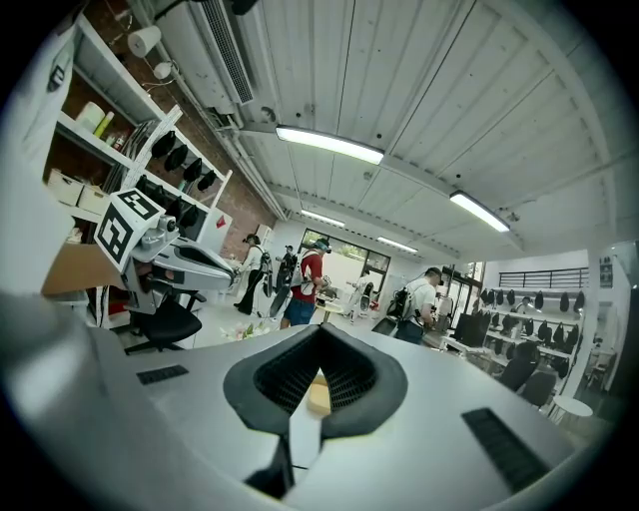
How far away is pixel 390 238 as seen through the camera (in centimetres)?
436.5

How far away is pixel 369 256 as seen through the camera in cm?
467.1

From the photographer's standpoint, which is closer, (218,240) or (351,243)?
(218,240)

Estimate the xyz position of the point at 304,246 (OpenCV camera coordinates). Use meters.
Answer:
(-0.517, -0.194, 4.744)

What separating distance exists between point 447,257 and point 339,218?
3512 millimetres

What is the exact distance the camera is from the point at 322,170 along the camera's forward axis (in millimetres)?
2621

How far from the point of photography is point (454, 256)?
3.54m

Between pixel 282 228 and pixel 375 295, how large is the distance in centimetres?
387.2

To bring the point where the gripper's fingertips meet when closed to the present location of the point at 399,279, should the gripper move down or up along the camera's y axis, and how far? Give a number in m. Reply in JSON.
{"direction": "down", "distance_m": 0.905}

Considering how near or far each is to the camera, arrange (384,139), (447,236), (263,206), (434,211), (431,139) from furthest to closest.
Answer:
(263,206) > (447,236) > (434,211) > (384,139) > (431,139)

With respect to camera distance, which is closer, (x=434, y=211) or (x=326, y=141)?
(x=326, y=141)

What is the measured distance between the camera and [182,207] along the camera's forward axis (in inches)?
46.57

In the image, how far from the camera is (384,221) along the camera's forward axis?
12.097ft

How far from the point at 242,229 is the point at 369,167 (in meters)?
3.25

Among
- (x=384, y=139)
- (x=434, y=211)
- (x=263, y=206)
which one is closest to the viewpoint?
(x=384, y=139)

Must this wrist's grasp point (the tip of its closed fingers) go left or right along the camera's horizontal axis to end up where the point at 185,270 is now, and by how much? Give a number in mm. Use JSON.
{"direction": "left", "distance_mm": 147}

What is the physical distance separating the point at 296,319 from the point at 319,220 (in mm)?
3277

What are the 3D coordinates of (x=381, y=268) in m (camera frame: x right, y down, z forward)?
(1.975, 0.542, 4.639)

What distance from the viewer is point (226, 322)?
2055 millimetres

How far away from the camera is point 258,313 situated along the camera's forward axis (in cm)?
284.8

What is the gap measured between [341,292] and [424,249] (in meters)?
2.88

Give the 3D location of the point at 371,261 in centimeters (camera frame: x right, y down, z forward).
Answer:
(163.7, 31.4, 465.2)

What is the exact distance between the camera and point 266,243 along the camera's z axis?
458.5cm

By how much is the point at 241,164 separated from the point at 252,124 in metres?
0.78

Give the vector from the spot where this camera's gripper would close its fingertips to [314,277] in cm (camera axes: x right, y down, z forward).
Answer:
(-7.3, 27.1, 176.6)

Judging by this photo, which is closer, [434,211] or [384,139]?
[384,139]

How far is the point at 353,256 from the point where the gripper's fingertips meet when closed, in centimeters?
473.9
